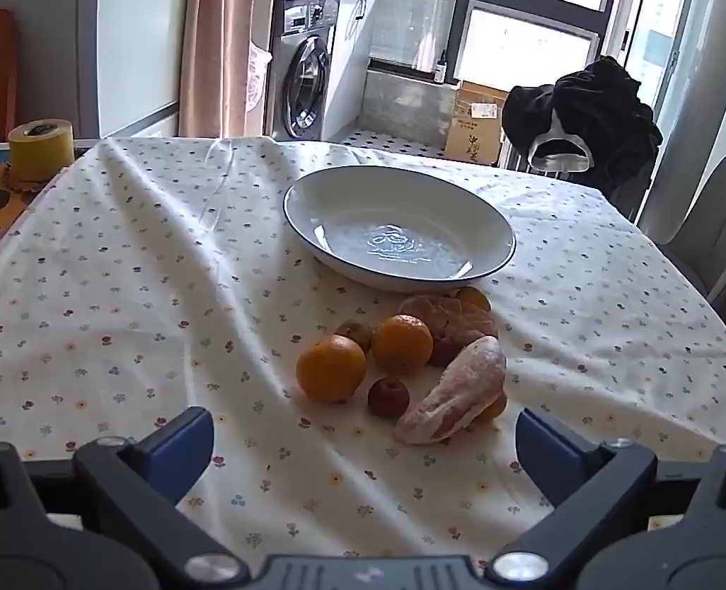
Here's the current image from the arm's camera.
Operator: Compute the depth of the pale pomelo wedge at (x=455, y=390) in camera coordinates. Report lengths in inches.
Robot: 11.8 in
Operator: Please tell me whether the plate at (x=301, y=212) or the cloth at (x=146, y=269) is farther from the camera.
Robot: The plate
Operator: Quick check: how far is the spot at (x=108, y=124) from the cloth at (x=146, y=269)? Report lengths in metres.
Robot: 0.804 m
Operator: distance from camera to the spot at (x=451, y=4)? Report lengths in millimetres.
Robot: 2615 mm
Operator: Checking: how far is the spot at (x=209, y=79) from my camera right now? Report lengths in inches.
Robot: 49.8 in
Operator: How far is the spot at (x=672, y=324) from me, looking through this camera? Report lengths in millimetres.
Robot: 451 mm
